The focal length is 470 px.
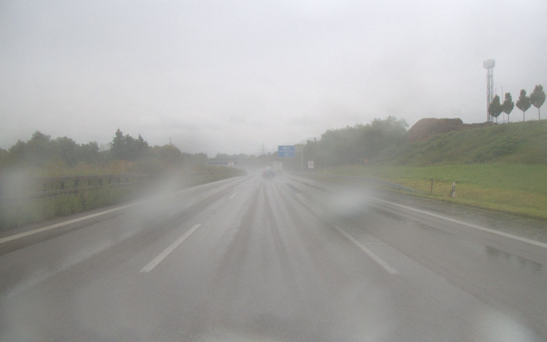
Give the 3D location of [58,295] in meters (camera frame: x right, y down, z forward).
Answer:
(-2.57, 1.42, 5.72)

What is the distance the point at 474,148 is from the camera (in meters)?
73.0

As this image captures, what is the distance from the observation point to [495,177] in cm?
3546

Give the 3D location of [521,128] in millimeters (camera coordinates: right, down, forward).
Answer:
(35431, -5737, 67342)

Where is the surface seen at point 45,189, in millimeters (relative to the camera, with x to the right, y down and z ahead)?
(-7124, 557, 14909)

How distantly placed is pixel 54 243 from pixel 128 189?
40.6ft

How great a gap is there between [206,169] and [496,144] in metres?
38.6

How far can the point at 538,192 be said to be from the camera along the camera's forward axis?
972 inches

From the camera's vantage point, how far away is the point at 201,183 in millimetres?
46667

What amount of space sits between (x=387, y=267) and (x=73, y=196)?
1184cm

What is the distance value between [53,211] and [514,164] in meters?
47.6

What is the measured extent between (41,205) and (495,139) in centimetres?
7009

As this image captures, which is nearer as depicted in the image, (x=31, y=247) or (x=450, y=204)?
(x=31, y=247)

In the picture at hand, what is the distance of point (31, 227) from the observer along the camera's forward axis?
12342 mm

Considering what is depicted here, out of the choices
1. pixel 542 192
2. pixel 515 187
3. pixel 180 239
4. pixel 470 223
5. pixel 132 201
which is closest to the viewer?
pixel 180 239

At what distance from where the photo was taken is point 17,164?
556 inches

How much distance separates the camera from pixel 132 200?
22.5 m

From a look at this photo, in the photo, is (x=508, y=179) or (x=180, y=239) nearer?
(x=180, y=239)

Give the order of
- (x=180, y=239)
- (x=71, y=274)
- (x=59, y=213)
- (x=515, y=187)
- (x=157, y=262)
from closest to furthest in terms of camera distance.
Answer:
1. (x=71, y=274)
2. (x=157, y=262)
3. (x=180, y=239)
4. (x=59, y=213)
5. (x=515, y=187)

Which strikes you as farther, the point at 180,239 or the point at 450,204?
the point at 450,204

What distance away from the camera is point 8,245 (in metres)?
9.54

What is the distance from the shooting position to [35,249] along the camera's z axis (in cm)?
908

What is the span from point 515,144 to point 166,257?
6083cm
